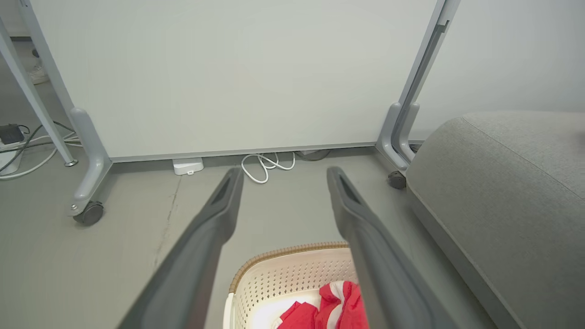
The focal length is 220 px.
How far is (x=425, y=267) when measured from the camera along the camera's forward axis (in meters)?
0.557

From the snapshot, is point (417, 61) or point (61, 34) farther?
point (417, 61)

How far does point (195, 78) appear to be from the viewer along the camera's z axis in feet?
1.902

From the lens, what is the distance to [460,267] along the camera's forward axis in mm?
489

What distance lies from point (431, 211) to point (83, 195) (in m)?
0.876

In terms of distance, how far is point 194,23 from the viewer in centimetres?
50.5

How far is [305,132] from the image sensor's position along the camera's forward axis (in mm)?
766

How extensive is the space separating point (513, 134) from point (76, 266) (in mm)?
972

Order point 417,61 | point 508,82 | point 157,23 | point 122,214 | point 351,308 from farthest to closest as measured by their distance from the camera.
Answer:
1. point 508,82
2. point 417,61
3. point 122,214
4. point 157,23
5. point 351,308

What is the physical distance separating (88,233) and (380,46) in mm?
932

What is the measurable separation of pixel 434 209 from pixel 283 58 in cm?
54.1

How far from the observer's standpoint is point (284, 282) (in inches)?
17.28

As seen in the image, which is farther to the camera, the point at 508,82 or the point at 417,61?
the point at 508,82

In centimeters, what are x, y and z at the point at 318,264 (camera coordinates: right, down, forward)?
(4.9, 21.0, 43.5)

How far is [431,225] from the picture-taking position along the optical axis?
0.562m

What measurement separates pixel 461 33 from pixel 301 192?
2.284 feet

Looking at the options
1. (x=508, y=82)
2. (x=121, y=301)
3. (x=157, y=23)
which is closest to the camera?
(x=121, y=301)

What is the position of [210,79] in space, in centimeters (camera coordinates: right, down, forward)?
(-21.9, -20.7, 58.9)

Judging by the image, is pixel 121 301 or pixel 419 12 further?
pixel 419 12

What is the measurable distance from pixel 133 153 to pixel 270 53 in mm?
507

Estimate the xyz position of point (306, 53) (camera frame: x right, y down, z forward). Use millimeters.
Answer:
(35, -282, 605)

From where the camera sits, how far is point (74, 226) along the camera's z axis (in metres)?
0.553

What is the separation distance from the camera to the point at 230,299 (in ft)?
1.012
